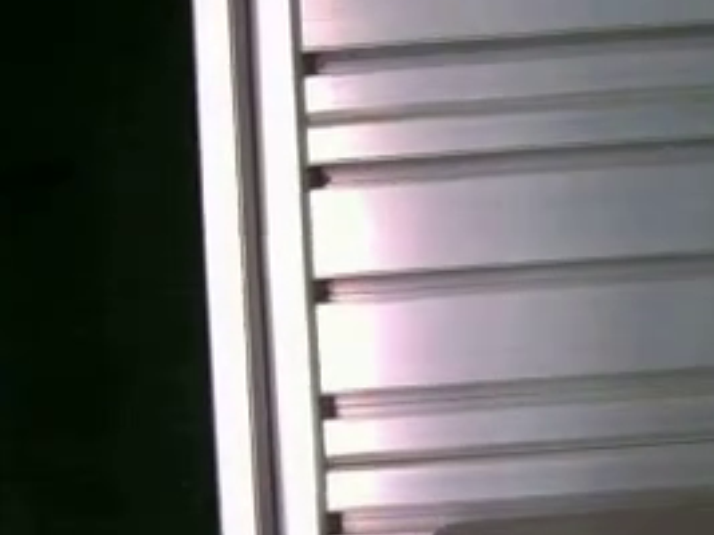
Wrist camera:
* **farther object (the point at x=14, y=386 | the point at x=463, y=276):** The point at x=14, y=386.
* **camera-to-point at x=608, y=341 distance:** 14in.
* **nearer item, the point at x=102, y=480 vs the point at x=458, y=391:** The point at x=458, y=391.
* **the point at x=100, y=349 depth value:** 49in.
